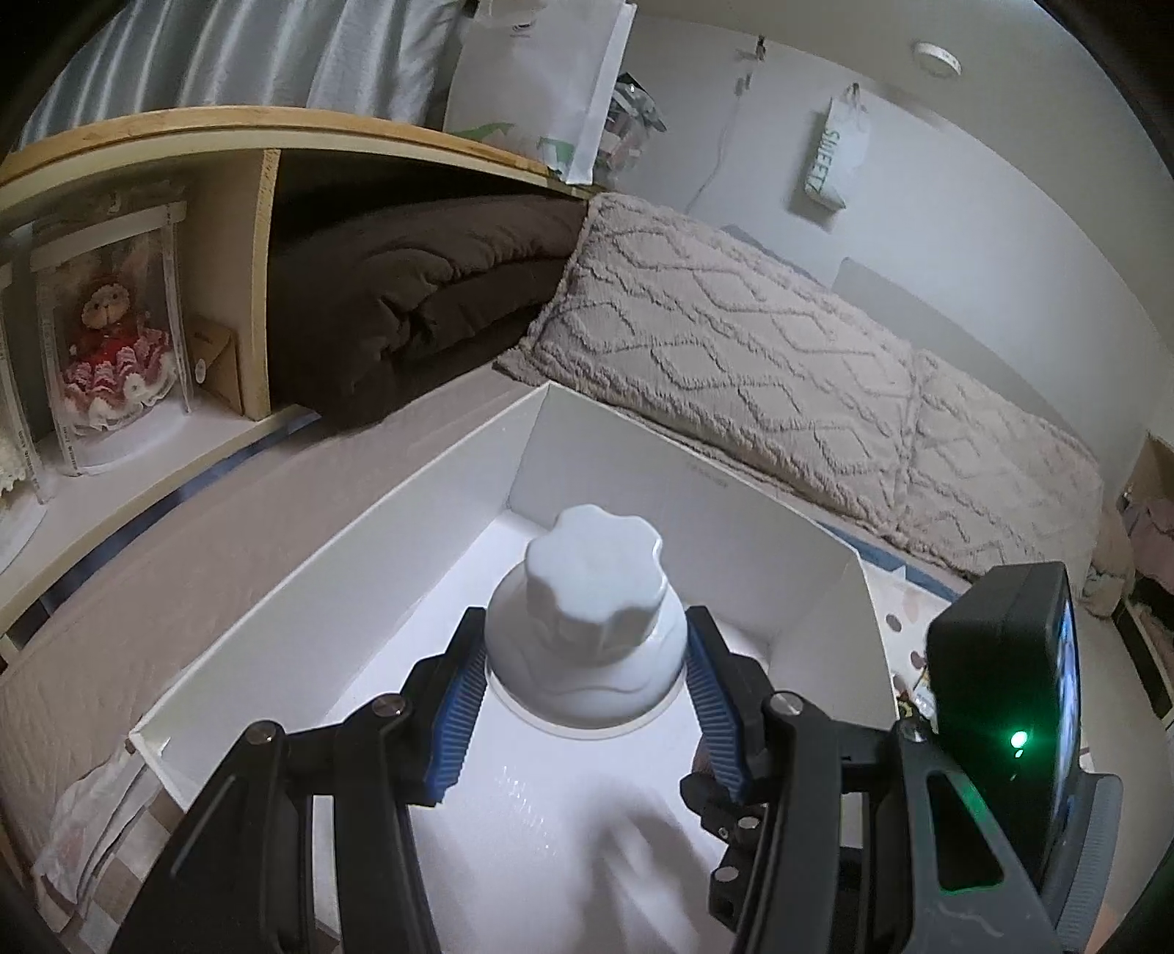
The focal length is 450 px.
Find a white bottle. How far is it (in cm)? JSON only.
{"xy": [585, 624], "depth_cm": 8.0}
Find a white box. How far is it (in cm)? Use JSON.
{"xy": [548, 823], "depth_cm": 18.8}
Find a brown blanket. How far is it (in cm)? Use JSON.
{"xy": [389, 303], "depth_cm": 34.1}
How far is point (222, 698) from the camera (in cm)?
9.7
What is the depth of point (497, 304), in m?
0.511
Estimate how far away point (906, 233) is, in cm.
77.1
